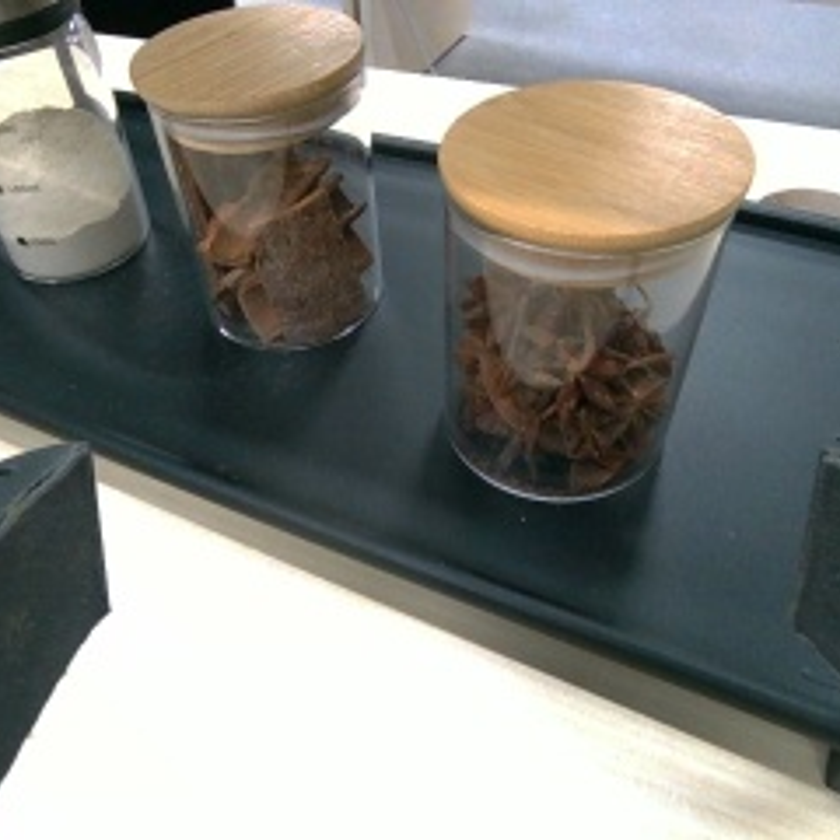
[INFO] the jar at (600, 169) z distance from camera: 162 mm
[INFO] true length of the jar at (600, 169): 105 mm
[INFO] estimated width of the jar at (600, 169): 58 mm
